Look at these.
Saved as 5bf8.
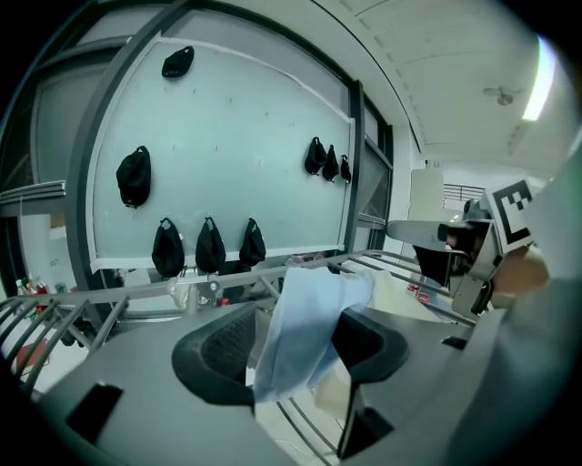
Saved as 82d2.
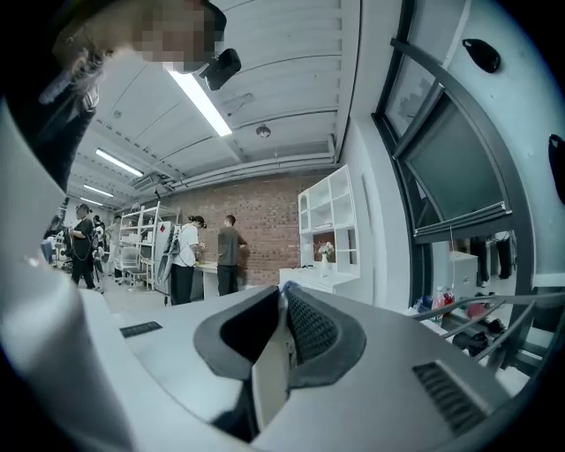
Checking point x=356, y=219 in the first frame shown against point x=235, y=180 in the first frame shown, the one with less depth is point x=235, y=180 in the first frame shown.
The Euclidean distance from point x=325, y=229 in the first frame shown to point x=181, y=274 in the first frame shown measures 960 mm.
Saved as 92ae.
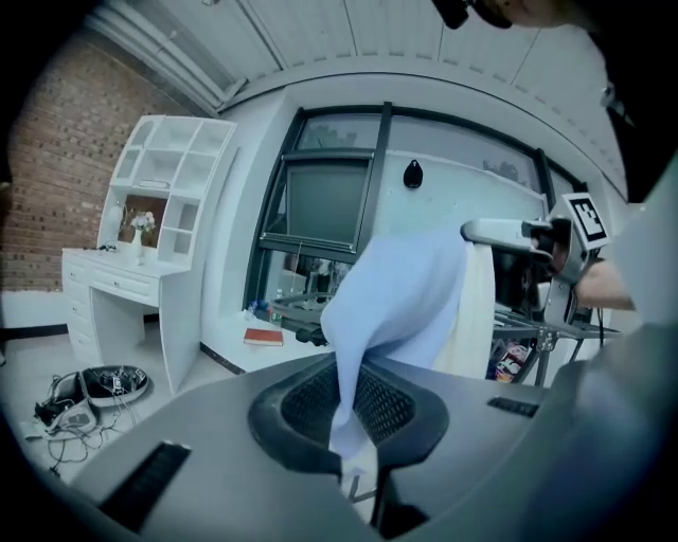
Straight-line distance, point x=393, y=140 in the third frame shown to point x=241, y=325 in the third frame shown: 2027 mm.
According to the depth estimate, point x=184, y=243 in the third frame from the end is 533 mm from the camera.
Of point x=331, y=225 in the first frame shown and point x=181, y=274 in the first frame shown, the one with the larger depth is point x=331, y=225 in the first frame shown.
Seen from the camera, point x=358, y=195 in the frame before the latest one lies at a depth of 1300 mm.
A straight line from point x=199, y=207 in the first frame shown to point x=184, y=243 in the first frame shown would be 179 mm long.
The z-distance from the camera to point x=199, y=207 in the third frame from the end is 550 mm.
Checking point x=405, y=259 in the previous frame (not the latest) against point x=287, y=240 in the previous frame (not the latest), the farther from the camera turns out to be point x=287, y=240 in the previous frame (not the latest).
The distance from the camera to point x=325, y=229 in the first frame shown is 1058 mm.
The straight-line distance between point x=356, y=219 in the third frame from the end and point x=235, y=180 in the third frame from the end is 964 mm.
